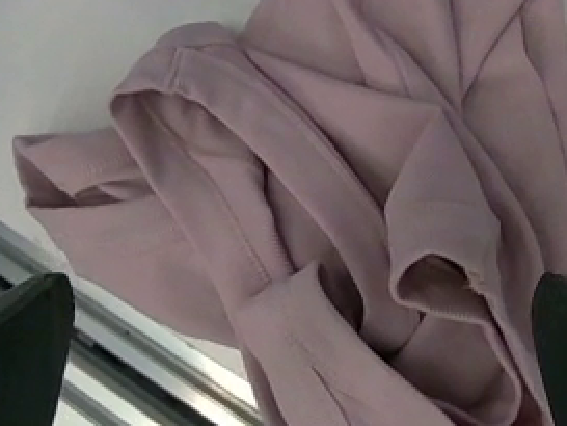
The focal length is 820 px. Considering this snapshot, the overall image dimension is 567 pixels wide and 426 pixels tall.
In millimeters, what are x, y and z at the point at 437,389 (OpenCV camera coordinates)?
(60, 69, 318)

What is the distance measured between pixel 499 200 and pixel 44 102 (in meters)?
0.247

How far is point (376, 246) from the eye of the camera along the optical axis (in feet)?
1.056

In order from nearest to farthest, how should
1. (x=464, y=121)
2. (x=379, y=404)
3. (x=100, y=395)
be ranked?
1. (x=379, y=404)
2. (x=464, y=121)
3. (x=100, y=395)

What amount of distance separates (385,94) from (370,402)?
125 mm

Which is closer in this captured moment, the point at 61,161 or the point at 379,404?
the point at 379,404

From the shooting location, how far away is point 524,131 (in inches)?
13.47

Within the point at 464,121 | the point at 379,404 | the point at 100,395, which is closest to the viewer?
the point at 379,404

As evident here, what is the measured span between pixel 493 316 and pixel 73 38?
0.877 ft

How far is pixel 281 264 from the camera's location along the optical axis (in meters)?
0.337

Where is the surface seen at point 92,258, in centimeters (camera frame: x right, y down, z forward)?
(-8.7, 2.1, 37.4)

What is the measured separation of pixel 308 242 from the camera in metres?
0.339

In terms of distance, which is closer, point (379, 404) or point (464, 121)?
point (379, 404)

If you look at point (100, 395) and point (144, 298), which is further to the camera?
point (100, 395)

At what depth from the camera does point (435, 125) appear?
32.3 cm

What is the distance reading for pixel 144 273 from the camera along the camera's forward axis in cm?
36.4

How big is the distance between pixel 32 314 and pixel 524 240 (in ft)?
0.765

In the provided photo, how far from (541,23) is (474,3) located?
3.0 cm

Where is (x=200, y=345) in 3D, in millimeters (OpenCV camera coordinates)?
(-39, 63, 390)

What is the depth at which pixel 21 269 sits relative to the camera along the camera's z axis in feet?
1.420

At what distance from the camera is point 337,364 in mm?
308

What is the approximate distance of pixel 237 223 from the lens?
1.143ft

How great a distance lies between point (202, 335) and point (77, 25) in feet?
0.608
